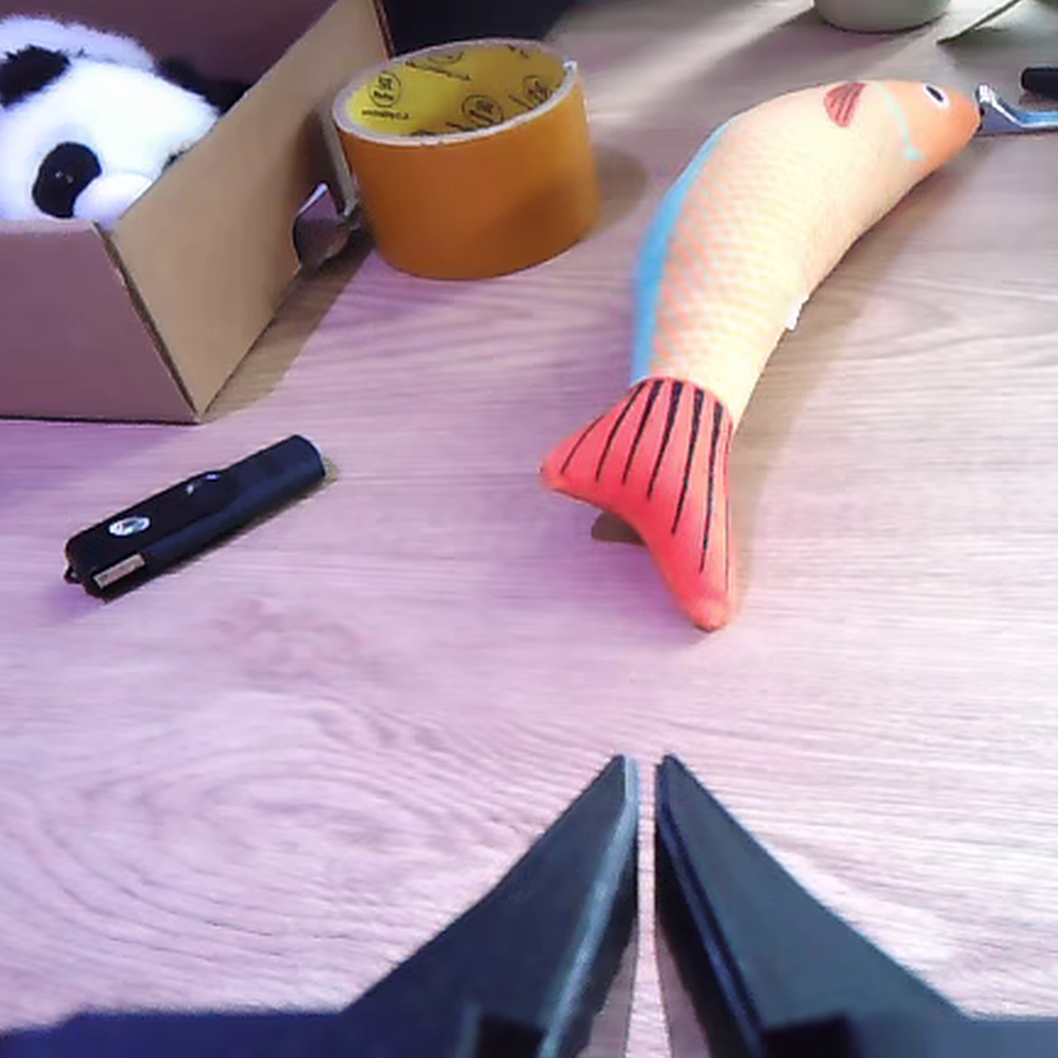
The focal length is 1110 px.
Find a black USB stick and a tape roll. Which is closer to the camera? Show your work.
Black USB stick: pixel (194, 511), depth ≈ 30.2 cm
Tape roll: pixel (460, 157), depth ≈ 35.9 cm
Comparison: 30.2 < 35.9
Closer: black USB stick
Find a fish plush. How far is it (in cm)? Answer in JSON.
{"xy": [770, 260], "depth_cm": 30.5}
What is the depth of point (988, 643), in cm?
25.3
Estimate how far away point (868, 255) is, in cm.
37.3
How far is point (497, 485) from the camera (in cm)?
31.2
